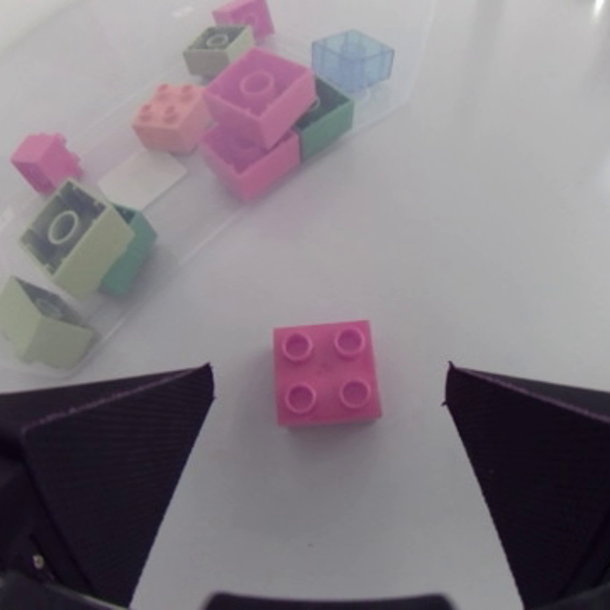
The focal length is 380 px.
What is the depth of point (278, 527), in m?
0.111
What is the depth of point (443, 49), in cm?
21.8
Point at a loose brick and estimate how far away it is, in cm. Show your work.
Location: (322, 373)
Endpoints: (274, 377), (375, 370)
Size in pixels = sqrt((375 - 274)^2 + (377 - 370)^2) = 101 px
True size: about 3.1 cm
Distance from the camera = focal length * true size / size in pixels = 380 * 3.1 / 101 = 11.7 cm
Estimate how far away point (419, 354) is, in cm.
13.5
